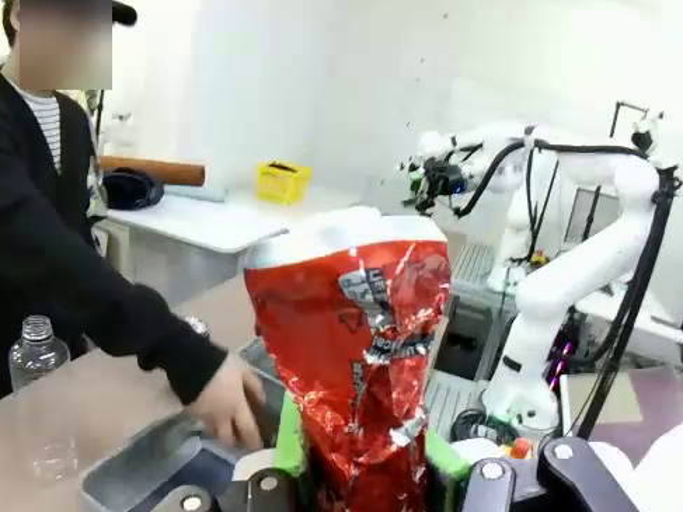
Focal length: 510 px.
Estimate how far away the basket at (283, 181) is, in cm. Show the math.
True size ≈ 28.1 cm
Edge pixels: (256, 179), (306, 186)
Size in the image = √((306 - 256)² + (186 - 179)²) = 50 px
Distance from the camera = focal length × true size / size in the image = 510 × 28.1 / 50 = 286.6 cm
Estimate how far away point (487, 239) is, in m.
3.279
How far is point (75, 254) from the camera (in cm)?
63.3
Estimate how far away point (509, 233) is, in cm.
213.7
